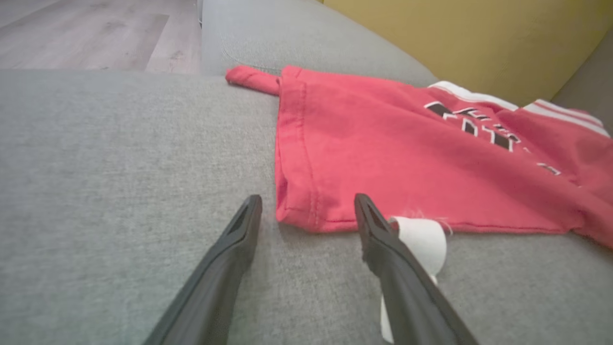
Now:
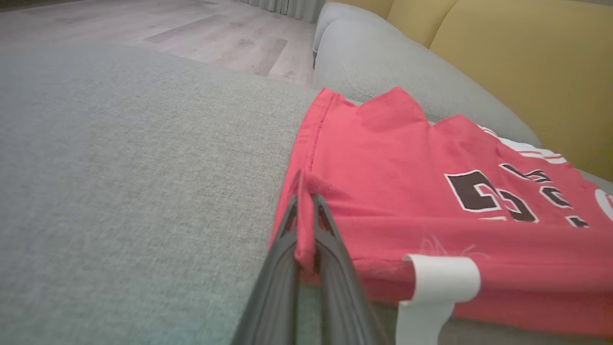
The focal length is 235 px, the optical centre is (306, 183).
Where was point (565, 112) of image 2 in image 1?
[457, 48]
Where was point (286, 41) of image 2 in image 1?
[166, 16]
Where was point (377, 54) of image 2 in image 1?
[260, 14]
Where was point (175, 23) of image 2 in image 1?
[12, 18]
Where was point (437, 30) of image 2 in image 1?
out of view
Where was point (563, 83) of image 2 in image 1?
[451, 18]
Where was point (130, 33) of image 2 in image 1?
out of view
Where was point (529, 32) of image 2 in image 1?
out of view
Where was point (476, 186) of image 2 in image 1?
moved
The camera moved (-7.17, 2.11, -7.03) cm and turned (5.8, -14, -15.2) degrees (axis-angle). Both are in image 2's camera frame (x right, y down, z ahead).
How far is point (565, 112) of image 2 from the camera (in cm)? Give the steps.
Match in image 1: (457, 48)
Lens distortion: too large to triangulate
Depth ~ 57.3 cm
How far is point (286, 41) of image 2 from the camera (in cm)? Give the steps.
Match in image 1: (166, 16)
Lens distortion: too large to triangulate
Depth ~ 197.6 cm
